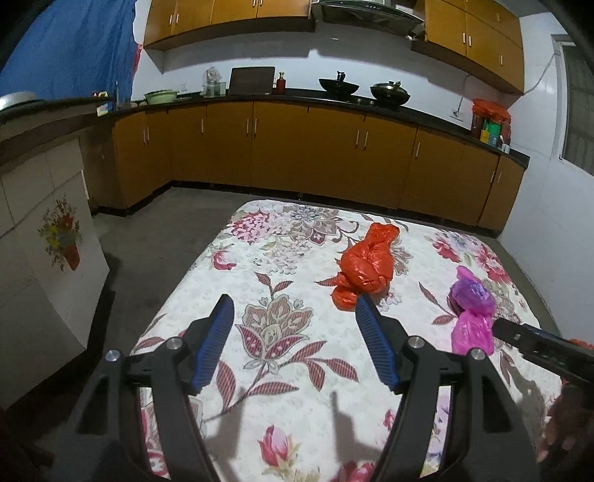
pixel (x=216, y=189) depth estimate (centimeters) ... 179
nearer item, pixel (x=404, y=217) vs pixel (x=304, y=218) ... pixel (x=304, y=218)
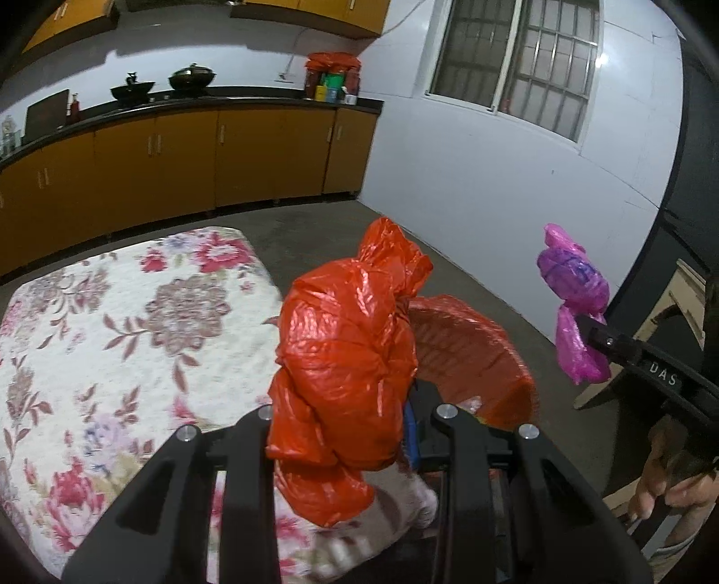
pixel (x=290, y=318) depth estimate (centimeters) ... 8
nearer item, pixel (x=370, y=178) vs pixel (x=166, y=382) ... pixel (x=166, y=382)
